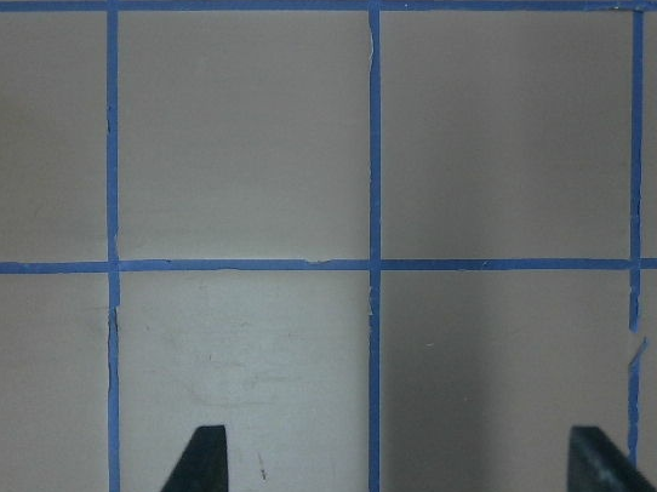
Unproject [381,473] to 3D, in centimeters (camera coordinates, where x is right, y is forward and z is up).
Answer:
(4.9, 52.4, -21.1)

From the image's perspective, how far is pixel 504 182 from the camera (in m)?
0.514

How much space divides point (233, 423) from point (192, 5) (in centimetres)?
38.7

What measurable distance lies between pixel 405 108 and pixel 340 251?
14.5cm

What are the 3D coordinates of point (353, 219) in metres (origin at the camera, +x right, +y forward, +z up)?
(0.023, 0.519, 0.024)

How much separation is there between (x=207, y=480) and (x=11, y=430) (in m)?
0.498

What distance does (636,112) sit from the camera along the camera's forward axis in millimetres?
508

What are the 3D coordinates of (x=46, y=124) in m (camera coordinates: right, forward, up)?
(-0.259, 0.525, 0.112)

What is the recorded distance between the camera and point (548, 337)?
20.31 inches

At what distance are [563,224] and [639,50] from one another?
176mm

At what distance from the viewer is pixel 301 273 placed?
0.522 metres

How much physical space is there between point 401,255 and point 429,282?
37 millimetres

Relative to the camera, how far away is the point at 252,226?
522mm

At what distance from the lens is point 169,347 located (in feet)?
1.729

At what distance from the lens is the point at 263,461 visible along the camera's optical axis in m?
0.527

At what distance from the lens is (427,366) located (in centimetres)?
52.0

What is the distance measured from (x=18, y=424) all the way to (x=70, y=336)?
9.6 centimetres

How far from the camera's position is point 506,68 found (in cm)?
51.1
